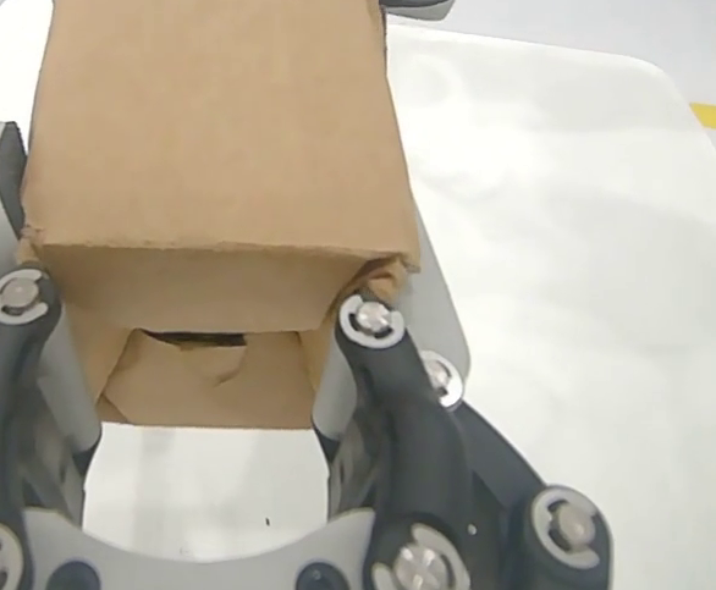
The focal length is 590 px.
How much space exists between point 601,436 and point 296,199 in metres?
0.25

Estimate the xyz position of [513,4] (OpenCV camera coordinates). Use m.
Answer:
(0.488, -0.881, 1.807)

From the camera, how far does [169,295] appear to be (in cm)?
10.1

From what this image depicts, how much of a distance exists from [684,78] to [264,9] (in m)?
1.86

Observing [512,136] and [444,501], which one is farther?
[512,136]

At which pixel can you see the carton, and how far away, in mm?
(218, 136), 98 mm

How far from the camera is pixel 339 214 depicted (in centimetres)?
10.0

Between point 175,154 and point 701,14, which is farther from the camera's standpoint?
point 701,14

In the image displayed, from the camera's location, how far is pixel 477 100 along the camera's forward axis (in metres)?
0.46

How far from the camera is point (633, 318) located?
0.36m

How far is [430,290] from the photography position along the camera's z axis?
11.5 cm

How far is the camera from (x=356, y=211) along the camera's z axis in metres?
0.10

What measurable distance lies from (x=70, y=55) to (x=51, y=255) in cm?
4.1

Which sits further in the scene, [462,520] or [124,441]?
[124,441]

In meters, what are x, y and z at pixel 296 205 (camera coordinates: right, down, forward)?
(-0.010, -0.014, 0.098)

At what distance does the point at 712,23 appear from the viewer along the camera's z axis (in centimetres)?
187.1

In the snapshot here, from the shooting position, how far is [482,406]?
301mm

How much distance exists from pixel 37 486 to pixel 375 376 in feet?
0.16
